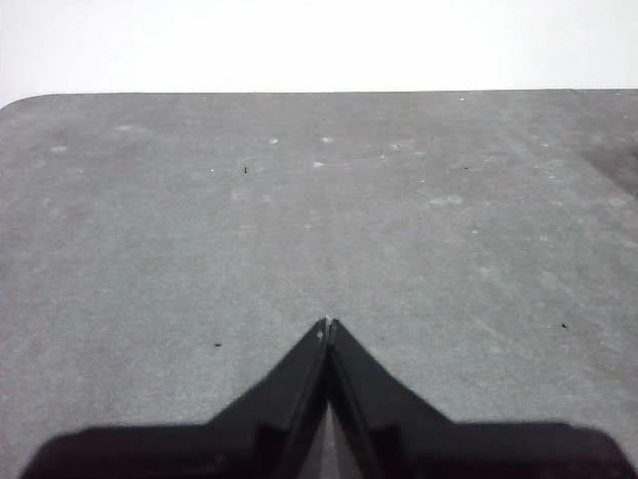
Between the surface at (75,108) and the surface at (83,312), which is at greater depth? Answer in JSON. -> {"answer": "surface at (75,108)"}
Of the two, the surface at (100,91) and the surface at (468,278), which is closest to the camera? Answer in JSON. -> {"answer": "surface at (468,278)"}
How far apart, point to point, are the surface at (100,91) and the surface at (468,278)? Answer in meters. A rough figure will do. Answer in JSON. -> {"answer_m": 0.61}
